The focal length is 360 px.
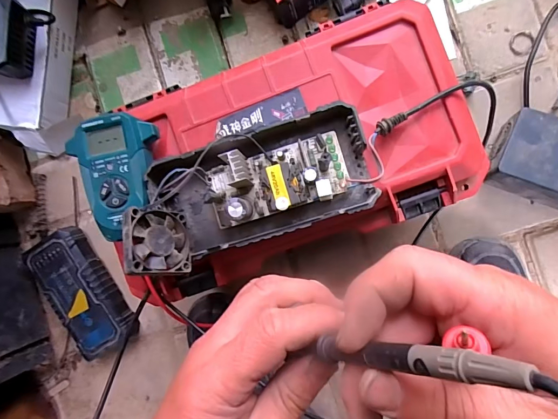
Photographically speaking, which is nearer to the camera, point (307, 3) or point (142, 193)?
point (142, 193)

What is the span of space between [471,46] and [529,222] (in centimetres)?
23.8

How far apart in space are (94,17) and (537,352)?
0.614 m

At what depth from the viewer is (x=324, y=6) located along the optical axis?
489 mm

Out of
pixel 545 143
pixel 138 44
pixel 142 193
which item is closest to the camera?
pixel 142 193

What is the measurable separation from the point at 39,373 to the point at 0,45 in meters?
0.447

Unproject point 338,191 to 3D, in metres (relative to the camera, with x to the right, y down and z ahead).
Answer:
(0.050, -0.015, 0.297)

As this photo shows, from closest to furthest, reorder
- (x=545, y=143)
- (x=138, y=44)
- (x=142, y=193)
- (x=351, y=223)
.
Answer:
(x=142, y=193) → (x=351, y=223) → (x=545, y=143) → (x=138, y=44)

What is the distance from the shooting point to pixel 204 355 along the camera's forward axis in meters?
0.168

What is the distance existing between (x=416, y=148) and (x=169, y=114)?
22.2cm

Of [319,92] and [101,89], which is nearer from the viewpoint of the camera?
[319,92]

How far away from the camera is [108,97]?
51.2 centimetres

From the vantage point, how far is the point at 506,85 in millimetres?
455

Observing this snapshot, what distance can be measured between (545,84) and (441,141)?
10.25 inches

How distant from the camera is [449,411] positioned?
0.389 ft

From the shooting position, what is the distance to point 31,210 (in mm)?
524

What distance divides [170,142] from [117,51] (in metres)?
0.273

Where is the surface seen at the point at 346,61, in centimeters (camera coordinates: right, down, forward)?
(5.9, -13.0, 31.3)

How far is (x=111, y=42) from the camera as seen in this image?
50.9cm

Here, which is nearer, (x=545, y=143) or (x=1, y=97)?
(x=545, y=143)

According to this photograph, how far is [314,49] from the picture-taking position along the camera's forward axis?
0.314m

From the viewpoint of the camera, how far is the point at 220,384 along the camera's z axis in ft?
0.511

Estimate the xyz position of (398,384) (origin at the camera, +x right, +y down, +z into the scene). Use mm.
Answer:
(42, 62, 126)
